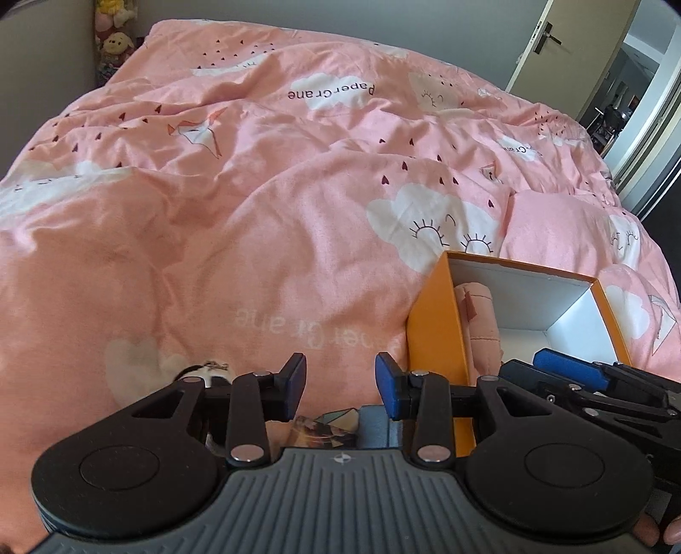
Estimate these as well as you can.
**Question:** Find the real distance, not the image one, between the spot at column 558, row 485 and the bed at column 212, row 212. In meters, please.
**Answer:** approximately 0.366 meters

**Question:** From where this photo was taken, how far away is the bed at column 212, row 212 (meters)?
**Answer:** approximately 0.332 meters

**Question:** How distant is the spot at column 593, row 318 from the spot at column 410, row 404 (meters)?
**Answer:** approximately 0.333 meters

**Question:** Is the distance from the camera to the spot at column 508, row 512 greater than the distance to the spot at column 207, row 226?
**Answer:** no

**Question:** Straight-line distance, the spot at column 201, row 302 to the spot at column 263, row 246 (meters)?
**Answer:** approximately 0.085 meters

**Question:** Can you tell how far the spot at column 410, row 404 is from the camera (meters)?
**Answer:** approximately 0.102 meters

**Question:** Tell me the distance between the camera and the spot at column 201, row 302. In meters, please.
**Answer:** approximately 0.270 meters

